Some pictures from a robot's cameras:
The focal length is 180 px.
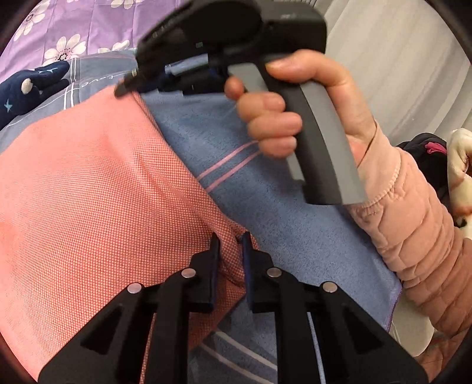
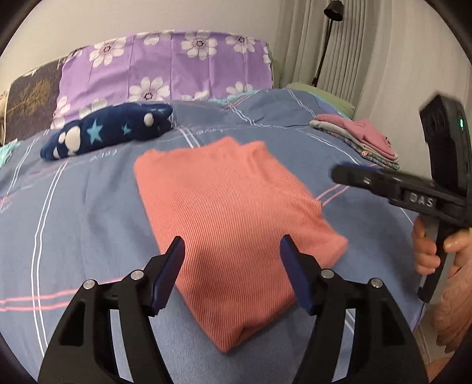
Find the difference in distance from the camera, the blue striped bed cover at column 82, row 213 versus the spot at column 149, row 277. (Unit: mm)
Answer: 115 millimetres.
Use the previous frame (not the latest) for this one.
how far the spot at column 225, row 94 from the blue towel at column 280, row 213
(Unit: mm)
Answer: 106 millimetres.
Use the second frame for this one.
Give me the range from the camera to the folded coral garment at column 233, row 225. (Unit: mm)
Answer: 180 millimetres.
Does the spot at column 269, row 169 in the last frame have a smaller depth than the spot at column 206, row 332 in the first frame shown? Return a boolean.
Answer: False
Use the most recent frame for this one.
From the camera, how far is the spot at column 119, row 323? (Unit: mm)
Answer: 103 millimetres.
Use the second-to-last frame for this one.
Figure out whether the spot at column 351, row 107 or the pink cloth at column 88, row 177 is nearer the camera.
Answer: The spot at column 351, row 107.
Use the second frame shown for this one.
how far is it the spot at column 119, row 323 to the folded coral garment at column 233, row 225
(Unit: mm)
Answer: 151 millimetres.
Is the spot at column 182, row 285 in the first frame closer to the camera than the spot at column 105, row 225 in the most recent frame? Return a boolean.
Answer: True
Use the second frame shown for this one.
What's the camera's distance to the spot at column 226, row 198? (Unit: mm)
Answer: 206 millimetres.
